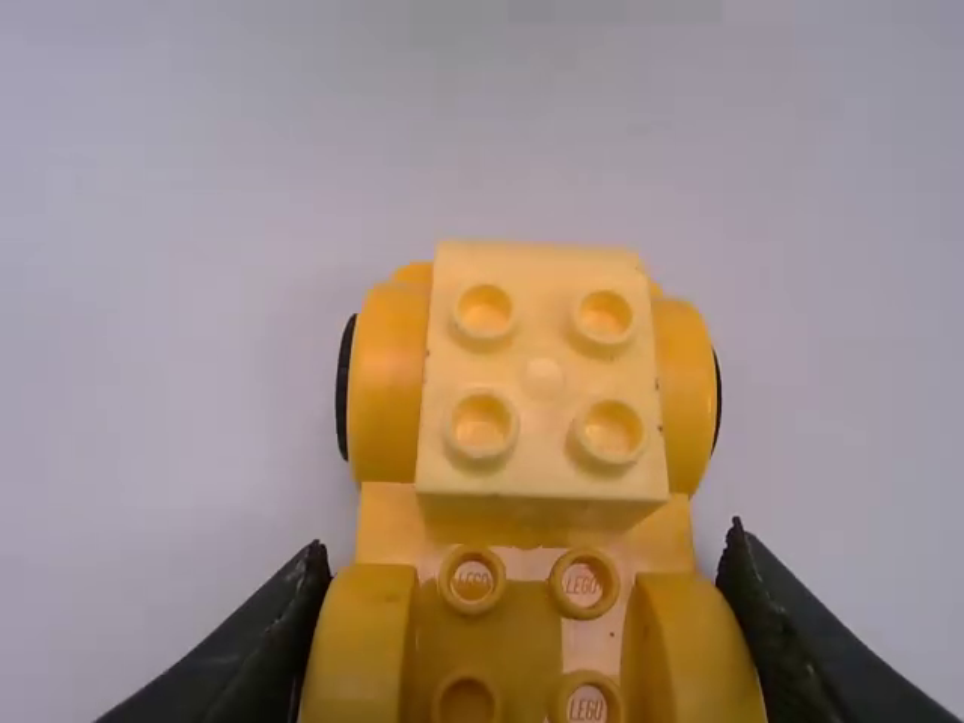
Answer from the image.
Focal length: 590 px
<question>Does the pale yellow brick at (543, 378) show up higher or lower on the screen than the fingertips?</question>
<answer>higher</answer>
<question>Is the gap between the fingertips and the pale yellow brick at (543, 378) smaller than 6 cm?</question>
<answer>yes</answer>
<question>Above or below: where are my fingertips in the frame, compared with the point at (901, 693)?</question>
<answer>above</answer>
